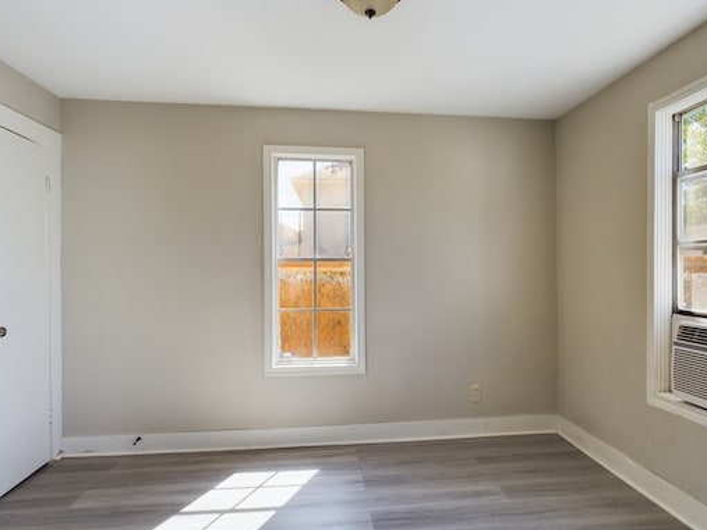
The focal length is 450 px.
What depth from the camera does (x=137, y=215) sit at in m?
3.31

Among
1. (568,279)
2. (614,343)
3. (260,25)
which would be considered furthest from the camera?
(568,279)

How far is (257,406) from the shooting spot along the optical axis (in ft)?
11.0

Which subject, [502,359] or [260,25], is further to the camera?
[502,359]

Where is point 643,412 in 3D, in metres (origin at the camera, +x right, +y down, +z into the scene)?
(1.70, 0.86, 2.50)

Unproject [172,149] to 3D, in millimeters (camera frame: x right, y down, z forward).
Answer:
(-1293, -833, 3317)

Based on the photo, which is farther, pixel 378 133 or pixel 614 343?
pixel 378 133

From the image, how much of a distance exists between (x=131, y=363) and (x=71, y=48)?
2.03 m

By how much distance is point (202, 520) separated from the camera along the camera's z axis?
2419 millimetres

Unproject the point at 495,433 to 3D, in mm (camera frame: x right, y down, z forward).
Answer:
(1117, 1309, 3426)

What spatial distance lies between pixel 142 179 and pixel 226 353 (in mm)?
1385

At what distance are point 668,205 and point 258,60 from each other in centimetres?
245

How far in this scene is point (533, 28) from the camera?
214cm

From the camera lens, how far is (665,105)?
7.39 ft

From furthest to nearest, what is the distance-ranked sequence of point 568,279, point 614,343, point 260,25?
point 568,279 > point 614,343 > point 260,25

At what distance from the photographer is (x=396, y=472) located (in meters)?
2.87

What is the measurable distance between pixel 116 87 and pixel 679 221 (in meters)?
3.54

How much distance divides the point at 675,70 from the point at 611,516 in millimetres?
2375

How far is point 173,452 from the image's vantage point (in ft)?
10.8

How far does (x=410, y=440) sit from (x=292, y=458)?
2.90 feet

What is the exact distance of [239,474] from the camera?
9.58 feet

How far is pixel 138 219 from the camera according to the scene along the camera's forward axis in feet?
10.9

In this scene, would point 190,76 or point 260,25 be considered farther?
point 190,76
